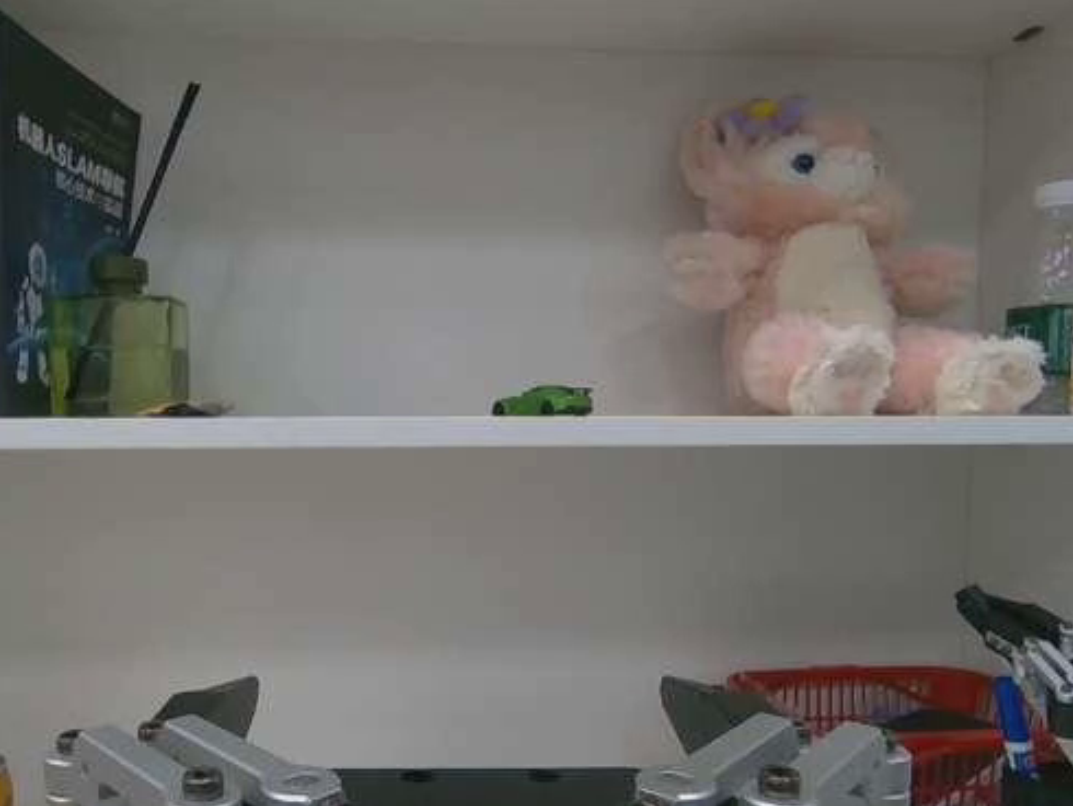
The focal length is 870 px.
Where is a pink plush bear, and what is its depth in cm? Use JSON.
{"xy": [804, 266], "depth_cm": 66.6}
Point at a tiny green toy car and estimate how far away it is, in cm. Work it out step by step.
Position in the image: (541, 397)
Edge pixels: (495, 400), (592, 400)
Size in the image = 592 − 495 = 97 px
True size ≈ 7.6 cm
Depth = focal length × true size / size in the image = 870 × 7.6 / 97 = 68.2 cm
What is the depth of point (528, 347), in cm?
77.0
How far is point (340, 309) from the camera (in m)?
0.755
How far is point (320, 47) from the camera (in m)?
0.732
